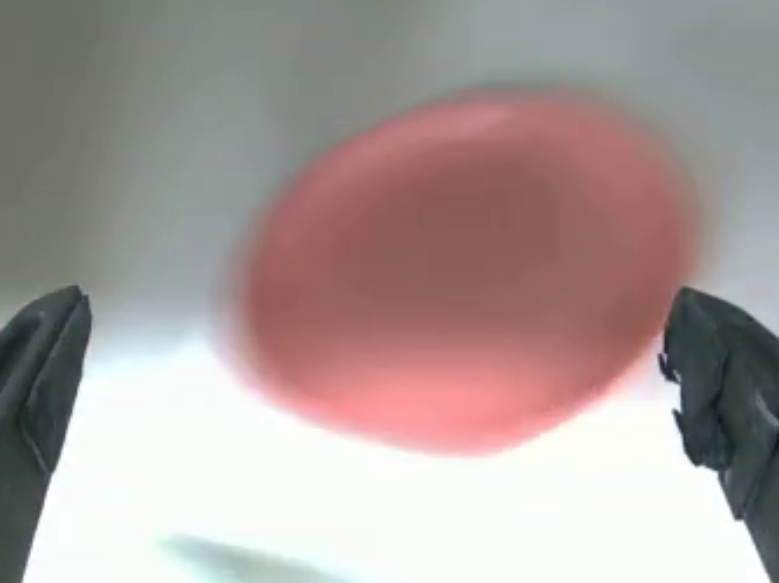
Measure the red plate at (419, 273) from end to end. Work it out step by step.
Physical span ≈ 16.6 cm
Edges: (244, 273), (686, 273)
Apparent span = 686 − 244 = 442 px
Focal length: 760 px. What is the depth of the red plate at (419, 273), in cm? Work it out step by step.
Depth = focal length × physical span / apparent span = 760 × 16.6 / 442 = 28.5 cm
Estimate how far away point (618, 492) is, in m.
0.215
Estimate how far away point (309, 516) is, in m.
0.249
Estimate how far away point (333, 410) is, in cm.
26.5
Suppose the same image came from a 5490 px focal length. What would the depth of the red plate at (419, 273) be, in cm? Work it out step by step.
Depth = focal length × physical span / apparent span = 5490 × 16.6 / 442 = 206.2 cm
